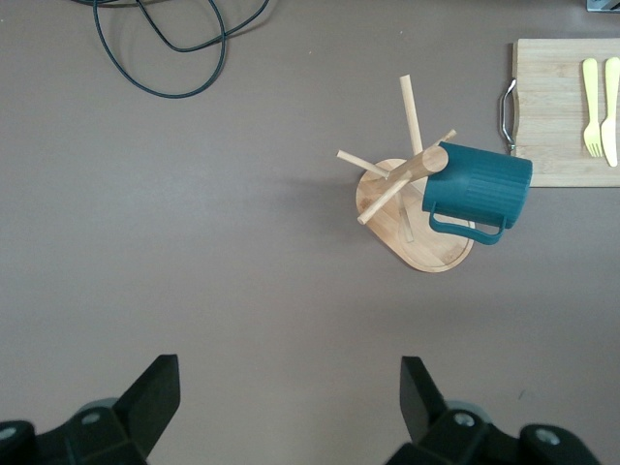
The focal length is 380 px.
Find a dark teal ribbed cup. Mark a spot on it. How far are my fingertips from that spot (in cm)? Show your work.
Where the fingertips would meet: at (289, 378), depth: about 16.4 cm
Dark teal ribbed cup: at (480, 188), depth: about 37.9 cm
Forward = object depth - fingertip depth = 37.9 - 16.4 = 21.5 cm
Right of the fingertips: about 18.0 cm
Down from the fingertips: about -11.1 cm
Straight-line distance = sqrt(forward^2 + right^2 + down^2) = sqrt(21.5^2 + 18.0^2 + (-11.1)^2) = 30.2 cm
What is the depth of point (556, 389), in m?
0.647
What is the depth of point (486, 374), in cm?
64.7
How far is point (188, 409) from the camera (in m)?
0.651
